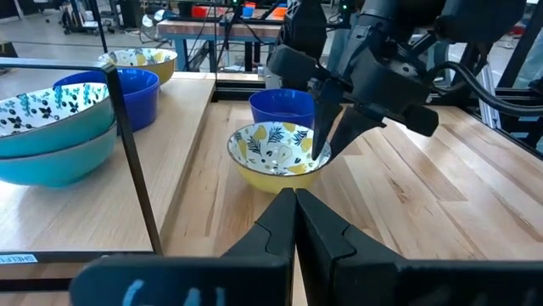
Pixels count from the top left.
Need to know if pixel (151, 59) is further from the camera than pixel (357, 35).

yes

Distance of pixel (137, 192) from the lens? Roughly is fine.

0.17 m or so.

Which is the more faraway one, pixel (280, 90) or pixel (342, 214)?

The farther one is pixel (280, 90).

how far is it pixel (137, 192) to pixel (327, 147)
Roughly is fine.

Roughly 0.21 m in a straight line.

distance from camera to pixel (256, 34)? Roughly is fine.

The depth is 1.50 m.

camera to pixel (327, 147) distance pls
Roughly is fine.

About 0.32 m.

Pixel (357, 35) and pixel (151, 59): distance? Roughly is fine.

It's about 0.37 m.

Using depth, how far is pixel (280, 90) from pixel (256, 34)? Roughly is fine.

Approximately 1.15 m.

